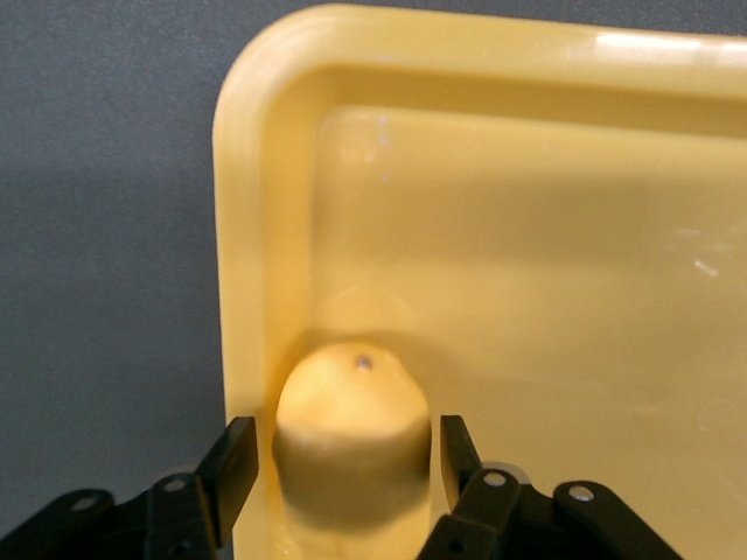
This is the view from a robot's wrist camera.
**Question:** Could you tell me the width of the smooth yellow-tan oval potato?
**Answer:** Just about 52 millimeters.

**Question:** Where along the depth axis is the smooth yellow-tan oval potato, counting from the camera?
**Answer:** 140 millimeters from the camera.

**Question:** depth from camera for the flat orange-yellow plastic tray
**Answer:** 156 millimeters or so.

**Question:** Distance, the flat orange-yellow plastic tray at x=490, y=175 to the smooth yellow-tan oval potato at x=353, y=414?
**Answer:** Straight line: 92 millimeters.

